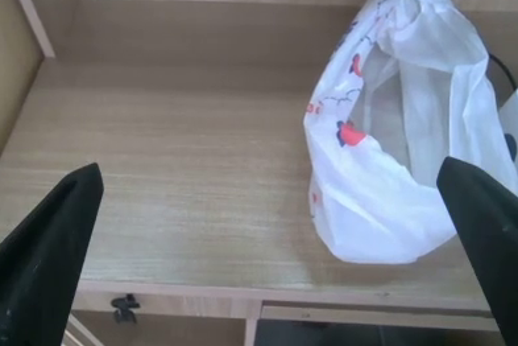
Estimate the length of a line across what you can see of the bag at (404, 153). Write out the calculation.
Physical span ≈ 28.3 cm
Edges: (367, 1), (428, 251)
Apparent span = √((428 − 367)² + (251 − 1)²) = 257 px
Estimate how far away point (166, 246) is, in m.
0.457
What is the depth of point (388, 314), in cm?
50.9
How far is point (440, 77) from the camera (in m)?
0.522
